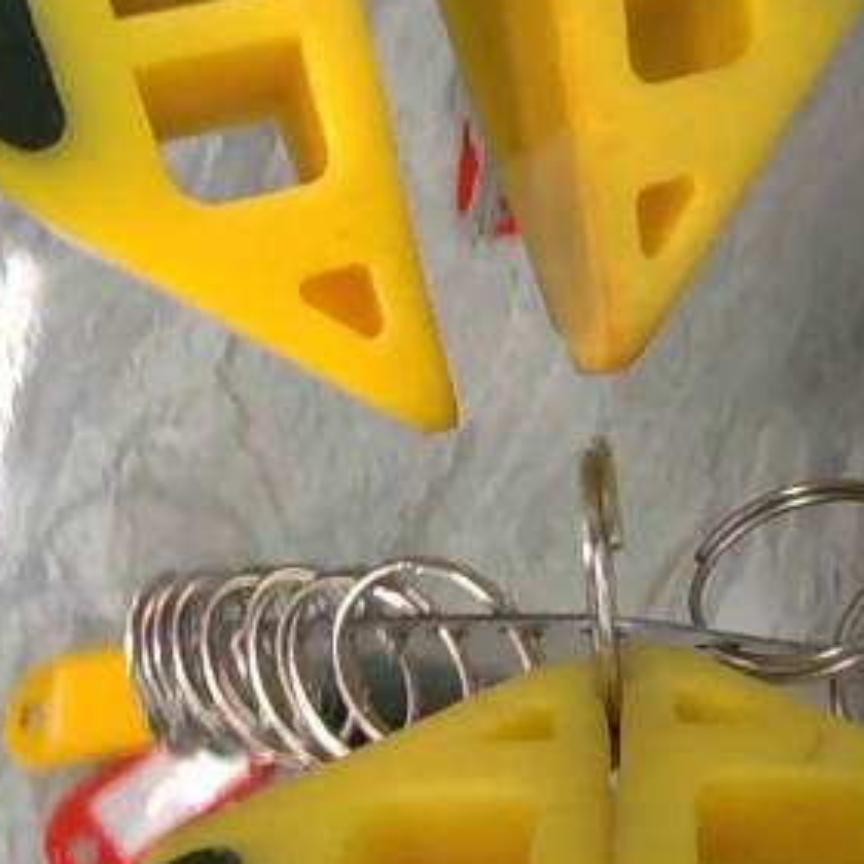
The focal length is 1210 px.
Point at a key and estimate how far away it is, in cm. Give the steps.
Location: (78, 705)
Edges: (59, 655), (83, 764)
Size in the image = sqrt((83 - 59)**2 + (764 - 655)**2) = 112 px
True size ~ 2.2 cm
Depth = focal length * true size / size in the image = 1210 * 2.2 / 112 = 23.8 cm
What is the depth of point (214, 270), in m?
0.081
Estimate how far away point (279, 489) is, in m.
0.276
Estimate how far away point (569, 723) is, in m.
0.079
